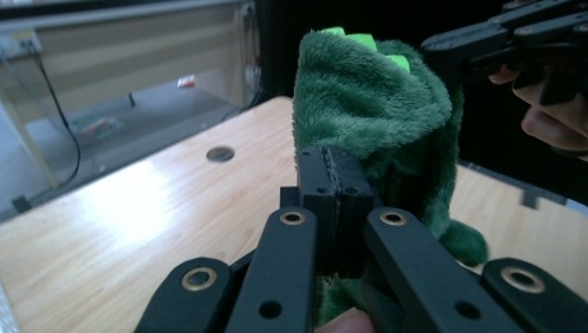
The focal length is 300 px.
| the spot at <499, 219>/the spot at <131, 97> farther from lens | The spot at <131, 97>. |
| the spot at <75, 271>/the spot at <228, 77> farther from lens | The spot at <228, 77>. |
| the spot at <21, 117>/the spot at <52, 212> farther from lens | The spot at <21, 117>. |
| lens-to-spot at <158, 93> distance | 2190 millimeters. |
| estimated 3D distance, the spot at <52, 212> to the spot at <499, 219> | 618 millimeters. |
